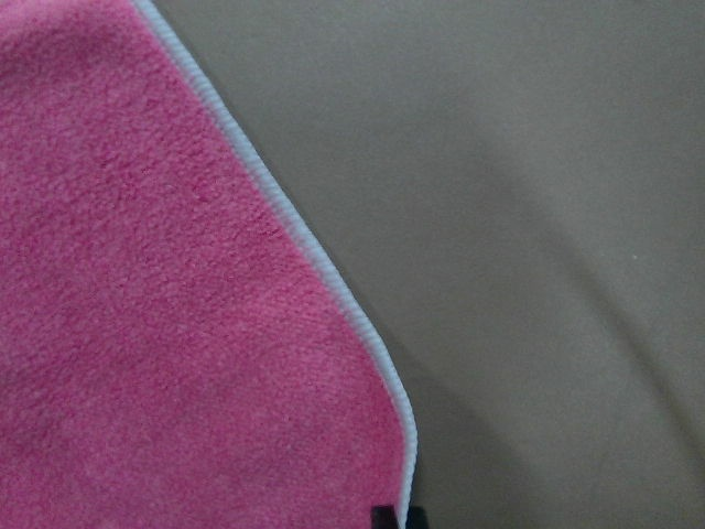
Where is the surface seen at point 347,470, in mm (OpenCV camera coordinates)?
(-2, 69, 169)

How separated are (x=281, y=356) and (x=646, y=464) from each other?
0.124m

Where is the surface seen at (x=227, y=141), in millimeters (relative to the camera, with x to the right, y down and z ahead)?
(-42, -40, 170)

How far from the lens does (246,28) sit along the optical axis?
17.0 cm

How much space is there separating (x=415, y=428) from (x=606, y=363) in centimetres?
6.5

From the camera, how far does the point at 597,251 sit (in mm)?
165

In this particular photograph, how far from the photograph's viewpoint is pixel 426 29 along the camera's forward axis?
16.6cm

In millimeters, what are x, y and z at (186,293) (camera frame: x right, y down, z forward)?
(-56, 10, 171)

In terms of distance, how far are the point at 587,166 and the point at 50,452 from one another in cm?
20.4

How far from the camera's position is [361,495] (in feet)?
0.552

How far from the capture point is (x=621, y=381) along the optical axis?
0.165 metres

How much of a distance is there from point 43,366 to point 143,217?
0.062 meters

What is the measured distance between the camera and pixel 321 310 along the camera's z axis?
0.168 meters

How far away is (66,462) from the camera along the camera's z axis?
6.86 inches

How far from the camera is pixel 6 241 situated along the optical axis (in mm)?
175

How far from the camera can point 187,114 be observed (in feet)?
0.559

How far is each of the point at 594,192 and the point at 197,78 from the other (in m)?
0.136

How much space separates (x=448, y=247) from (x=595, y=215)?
0.157 feet
